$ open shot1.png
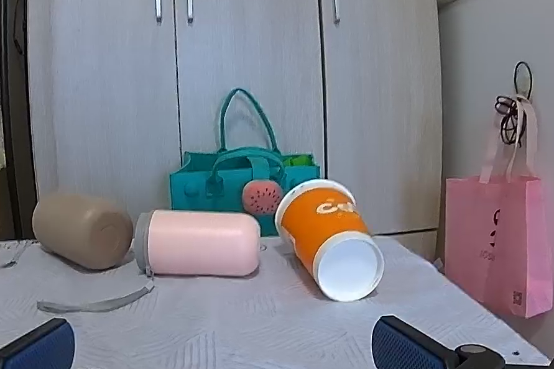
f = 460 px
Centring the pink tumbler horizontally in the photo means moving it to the right.
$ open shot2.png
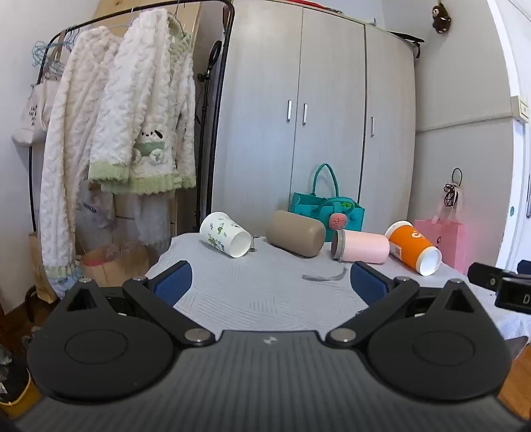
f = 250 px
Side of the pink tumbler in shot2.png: right.
